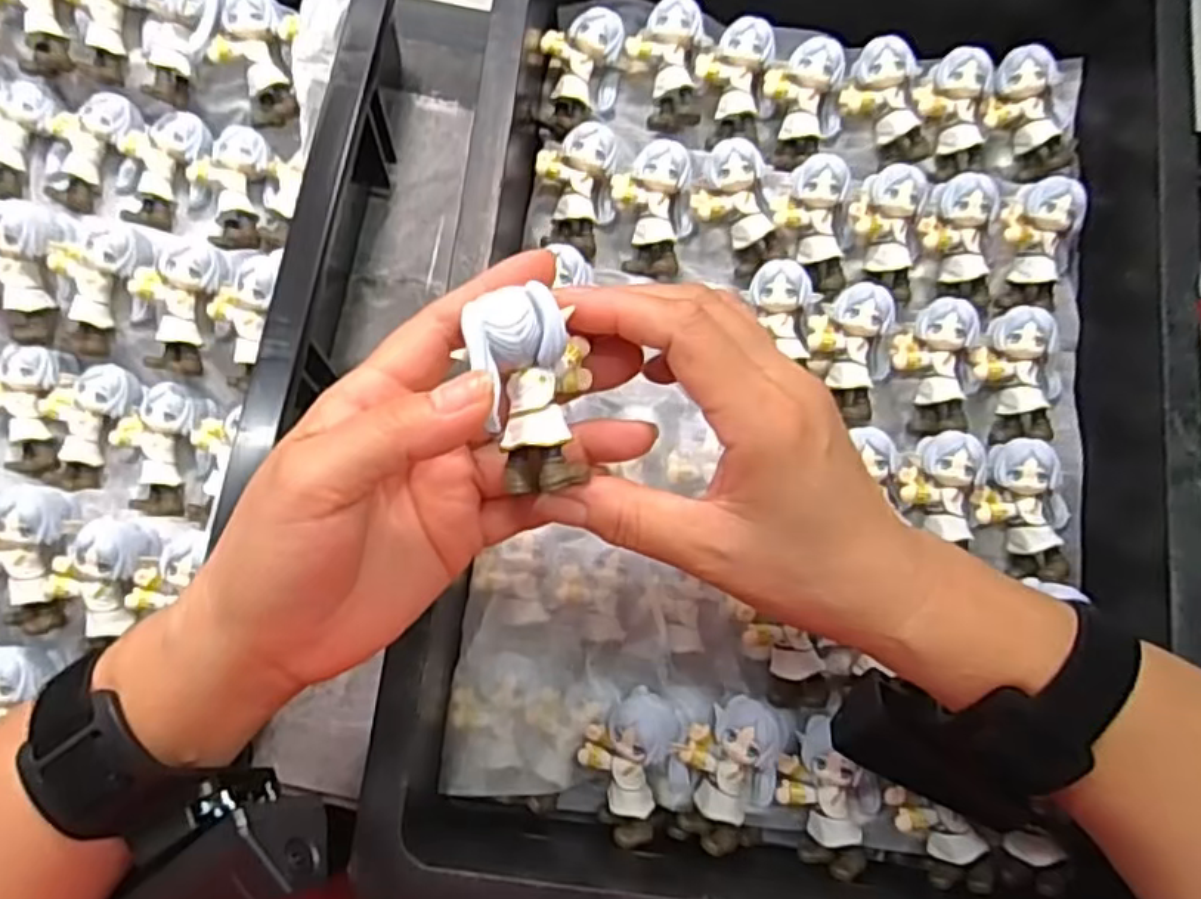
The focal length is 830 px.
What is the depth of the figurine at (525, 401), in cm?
25.1
